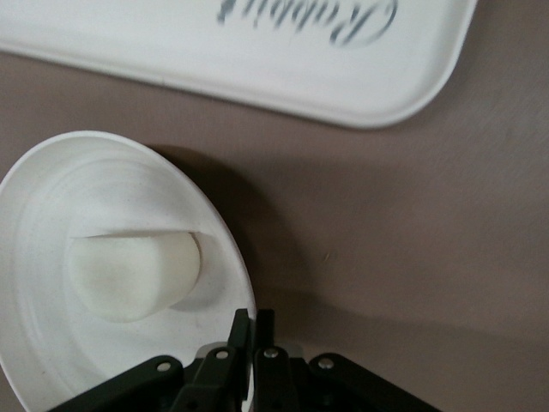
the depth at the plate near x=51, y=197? That's 0.191 meters.
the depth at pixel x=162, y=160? That's 0.162 meters.
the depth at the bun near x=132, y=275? That's 0.154 meters.
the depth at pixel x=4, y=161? That's 0.230 meters.
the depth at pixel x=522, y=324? That's 0.152 meters.
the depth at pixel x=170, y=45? That's 0.178 meters.
